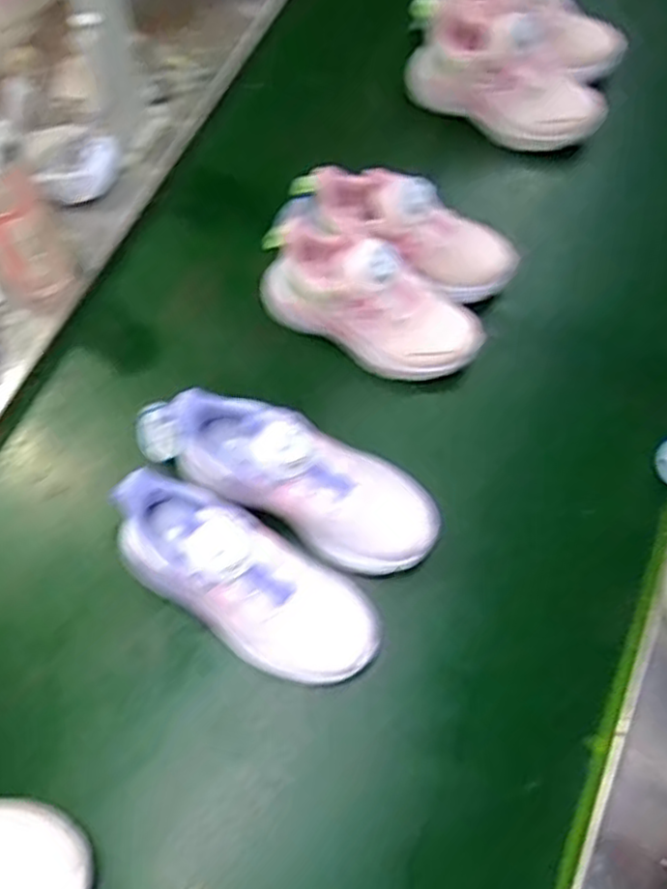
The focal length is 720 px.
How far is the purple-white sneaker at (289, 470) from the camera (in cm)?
57.9
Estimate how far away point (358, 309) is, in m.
0.596
